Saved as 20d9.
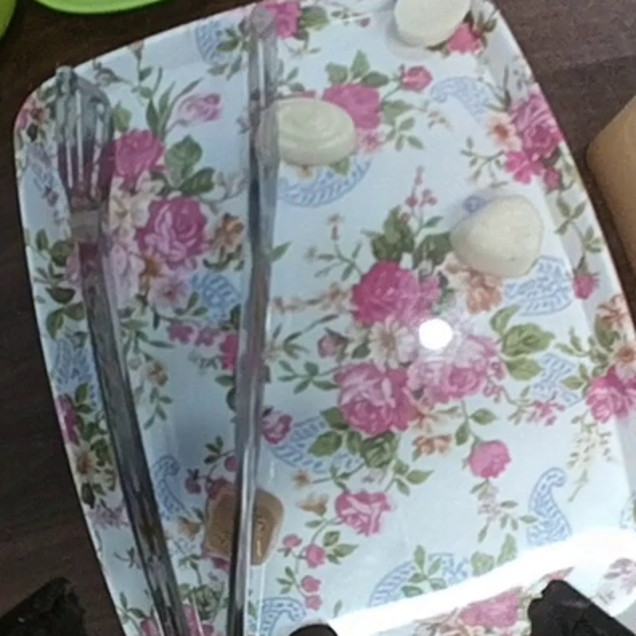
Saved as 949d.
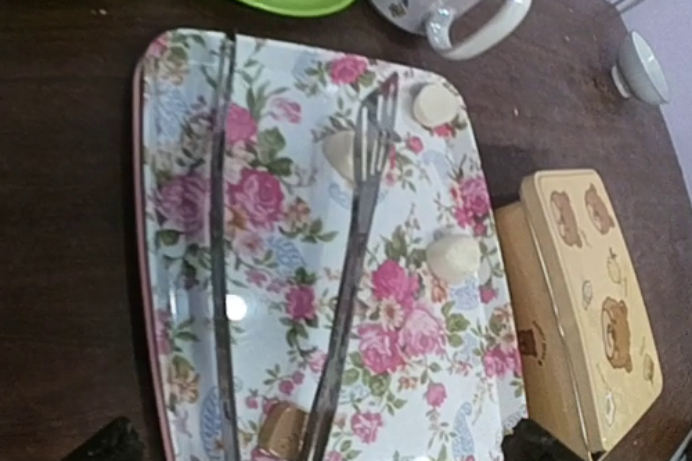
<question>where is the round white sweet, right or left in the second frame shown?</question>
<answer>right</answer>
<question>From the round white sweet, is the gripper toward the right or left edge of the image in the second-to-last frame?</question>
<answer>left</answer>
